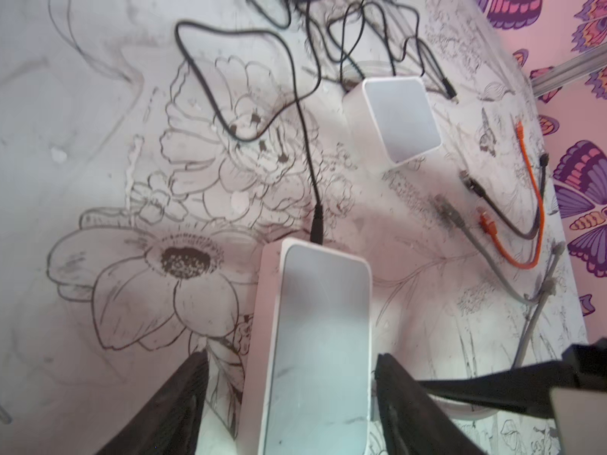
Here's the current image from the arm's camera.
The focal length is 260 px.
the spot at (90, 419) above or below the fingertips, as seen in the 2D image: below
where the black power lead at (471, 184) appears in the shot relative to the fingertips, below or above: above
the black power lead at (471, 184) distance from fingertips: 13 inches
